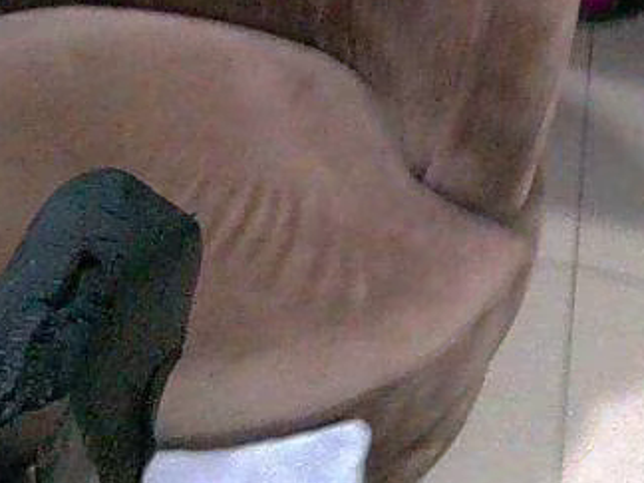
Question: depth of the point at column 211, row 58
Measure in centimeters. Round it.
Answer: 86 cm

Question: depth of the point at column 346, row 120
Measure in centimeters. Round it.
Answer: 80 cm

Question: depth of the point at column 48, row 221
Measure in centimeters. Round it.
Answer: 8 cm

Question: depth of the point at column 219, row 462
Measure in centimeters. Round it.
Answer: 59 cm

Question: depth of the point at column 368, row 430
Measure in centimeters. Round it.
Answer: 61 cm

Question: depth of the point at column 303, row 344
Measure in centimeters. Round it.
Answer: 62 cm

